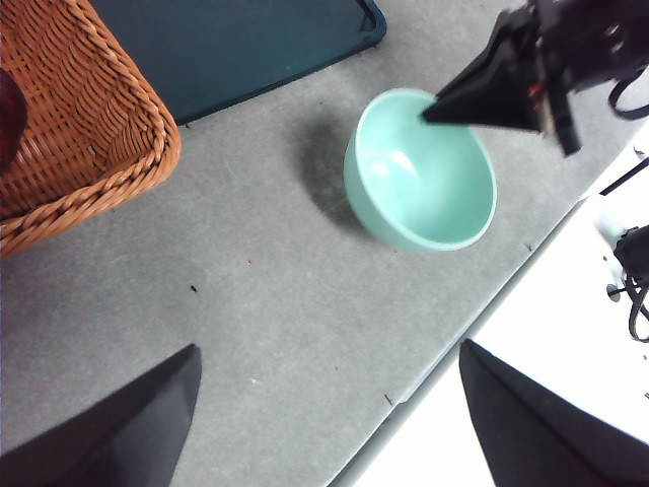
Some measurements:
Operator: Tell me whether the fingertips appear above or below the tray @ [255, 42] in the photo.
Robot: below
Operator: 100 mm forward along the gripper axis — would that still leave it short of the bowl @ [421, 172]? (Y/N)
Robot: Y
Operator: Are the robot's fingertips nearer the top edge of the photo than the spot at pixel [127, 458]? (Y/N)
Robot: Y
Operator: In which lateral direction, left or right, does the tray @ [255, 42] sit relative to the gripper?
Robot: left
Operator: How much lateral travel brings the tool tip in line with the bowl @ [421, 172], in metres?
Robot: right 0.074 m
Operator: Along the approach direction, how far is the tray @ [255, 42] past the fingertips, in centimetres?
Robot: 31.9 cm
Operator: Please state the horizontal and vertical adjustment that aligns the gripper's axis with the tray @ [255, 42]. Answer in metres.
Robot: left 0.066 m and up 0.094 m
